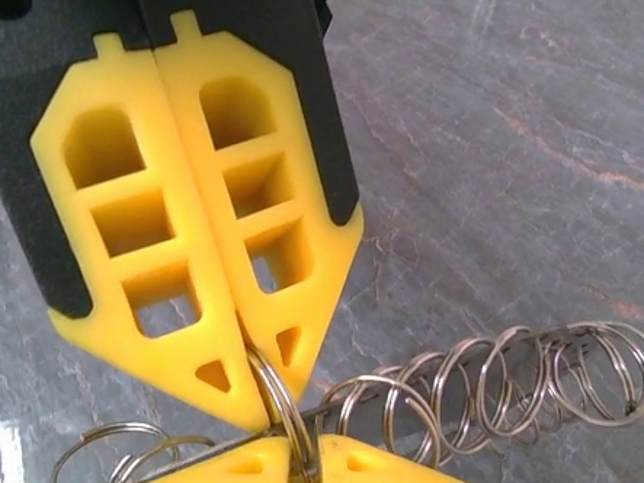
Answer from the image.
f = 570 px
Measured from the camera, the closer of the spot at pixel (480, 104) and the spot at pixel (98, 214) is the spot at pixel (98, 214).
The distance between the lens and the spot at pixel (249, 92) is 92 millimeters.
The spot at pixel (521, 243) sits 363 millimeters from the camera.
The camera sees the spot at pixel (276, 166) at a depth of 96 millimeters.
